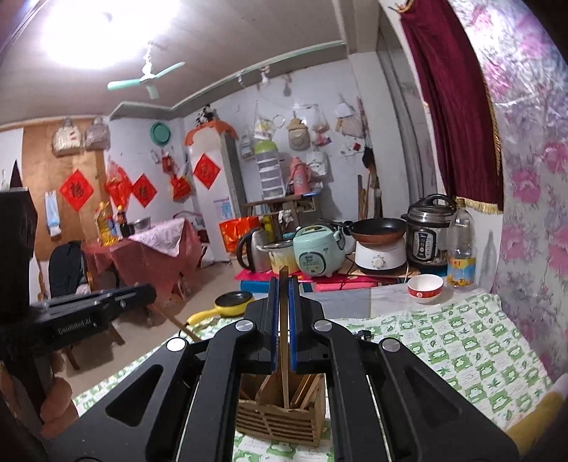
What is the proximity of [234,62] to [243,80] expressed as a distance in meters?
0.37

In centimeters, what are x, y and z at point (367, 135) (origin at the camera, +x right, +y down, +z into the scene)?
(86.8, -97.2, 203.4)

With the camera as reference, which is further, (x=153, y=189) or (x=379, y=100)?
(x=153, y=189)

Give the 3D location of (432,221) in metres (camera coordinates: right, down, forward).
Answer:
(0.563, -0.023, 0.694)

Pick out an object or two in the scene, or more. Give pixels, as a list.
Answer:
- thin wooden stick (284, 320)

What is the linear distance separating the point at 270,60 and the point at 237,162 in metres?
1.31

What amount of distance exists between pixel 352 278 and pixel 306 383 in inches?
26.84

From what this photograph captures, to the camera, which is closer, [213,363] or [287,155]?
[213,363]

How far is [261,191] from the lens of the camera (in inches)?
104.14

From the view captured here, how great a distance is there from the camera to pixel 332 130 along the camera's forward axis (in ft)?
7.15

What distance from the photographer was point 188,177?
9.372ft

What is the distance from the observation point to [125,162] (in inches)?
81.52

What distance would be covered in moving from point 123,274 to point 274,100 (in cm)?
237.6

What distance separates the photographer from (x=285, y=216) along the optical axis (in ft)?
6.93

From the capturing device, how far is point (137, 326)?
1469 millimetres

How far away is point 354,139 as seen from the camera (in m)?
2.13

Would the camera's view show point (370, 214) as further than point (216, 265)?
No

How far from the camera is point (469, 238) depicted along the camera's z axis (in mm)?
513
